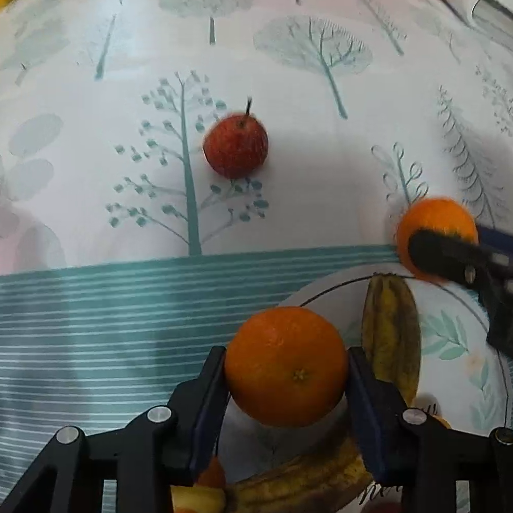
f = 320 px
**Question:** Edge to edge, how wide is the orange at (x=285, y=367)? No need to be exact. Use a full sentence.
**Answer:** The span of the orange at (x=285, y=367) from edge to edge is 41 millimeters.

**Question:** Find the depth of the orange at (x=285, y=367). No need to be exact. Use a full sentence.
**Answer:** In this image, the depth of the orange at (x=285, y=367) is roughly 96 millimeters.

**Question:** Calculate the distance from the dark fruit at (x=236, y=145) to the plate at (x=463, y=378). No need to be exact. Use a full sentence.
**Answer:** The vector from the dark fruit at (x=236, y=145) to the plate at (x=463, y=378) has a length of 183 millimeters.

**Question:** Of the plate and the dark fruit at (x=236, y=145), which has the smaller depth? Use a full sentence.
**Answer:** The plate and the dark fruit at (x=236, y=145) differ in depth, and the closer of them is the dark fruit.

